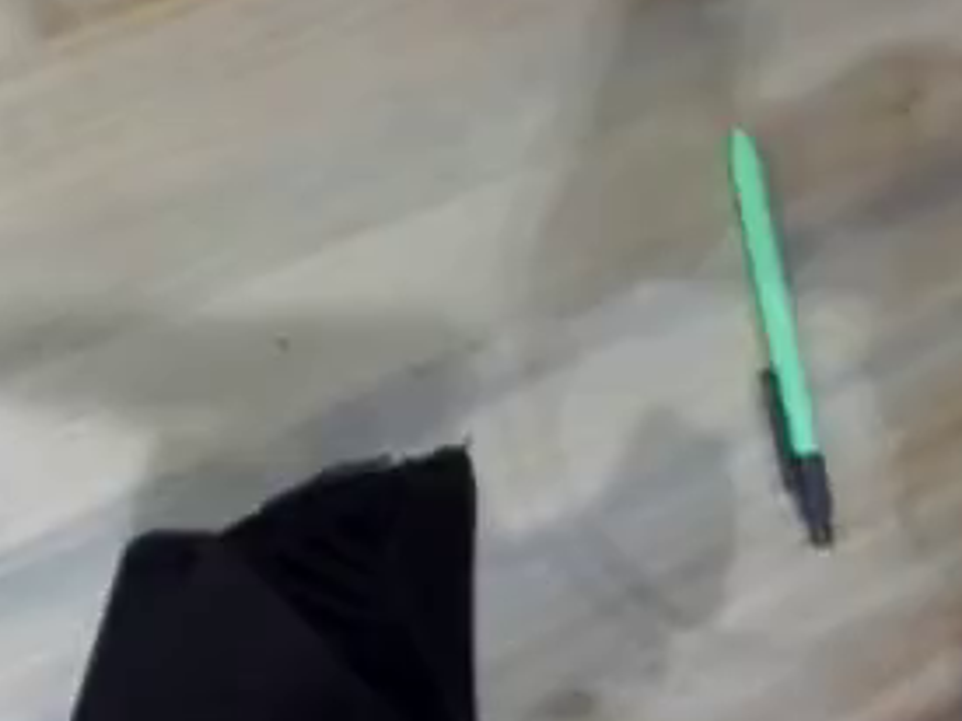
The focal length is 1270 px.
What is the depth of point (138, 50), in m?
0.390
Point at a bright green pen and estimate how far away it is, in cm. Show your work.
Pixel: (788, 407)
Opposite edges: (734, 135), (817, 543)
Apparent size = sqrt((817 - 734)^2 + (543 - 135)^2) = 416 px
True size ≈ 14.2 cm
Depth = focal length * true size / apparent size = 1270 * 14.2 / 416 = 43.4 cm
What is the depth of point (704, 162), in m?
0.434
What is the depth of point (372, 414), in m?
0.406
